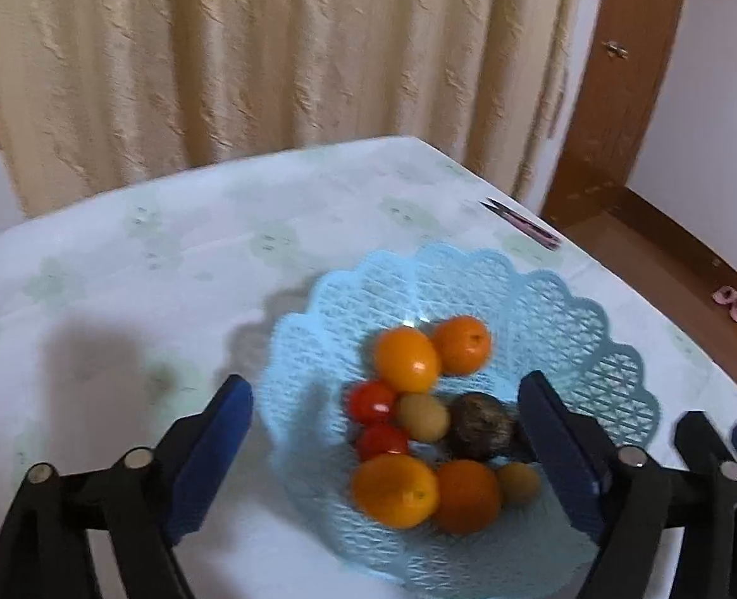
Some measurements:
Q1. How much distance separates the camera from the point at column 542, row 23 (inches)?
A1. 26 inches

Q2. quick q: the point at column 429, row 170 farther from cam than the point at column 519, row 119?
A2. no

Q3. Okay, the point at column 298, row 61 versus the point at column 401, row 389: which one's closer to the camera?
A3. the point at column 401, row 389

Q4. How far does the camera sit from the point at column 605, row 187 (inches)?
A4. 71 inches

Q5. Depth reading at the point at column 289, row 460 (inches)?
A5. 6 inches

